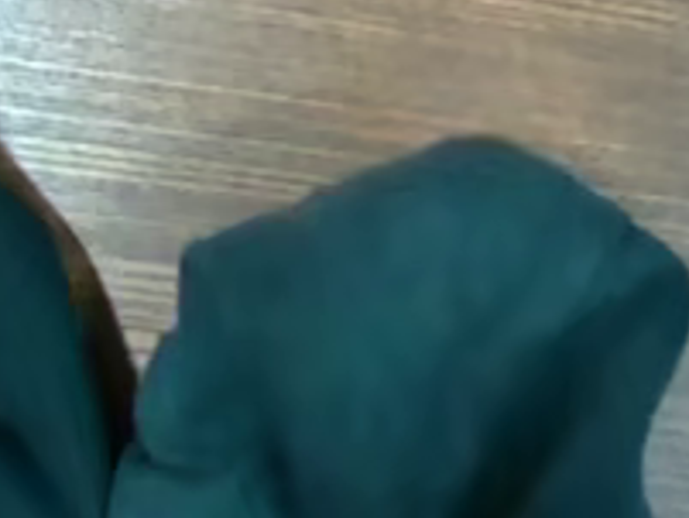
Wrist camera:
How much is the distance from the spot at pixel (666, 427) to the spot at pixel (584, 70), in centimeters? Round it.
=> ~7 centimeters
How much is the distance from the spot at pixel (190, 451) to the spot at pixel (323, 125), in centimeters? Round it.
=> ~6 centimeters
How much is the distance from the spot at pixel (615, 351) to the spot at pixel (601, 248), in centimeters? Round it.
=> ~2 centimeters
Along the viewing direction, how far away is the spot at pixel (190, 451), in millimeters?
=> ~200 millimeters
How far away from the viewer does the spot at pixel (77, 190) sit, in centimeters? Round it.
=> ~21 centimeters
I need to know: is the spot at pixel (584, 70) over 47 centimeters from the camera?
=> No
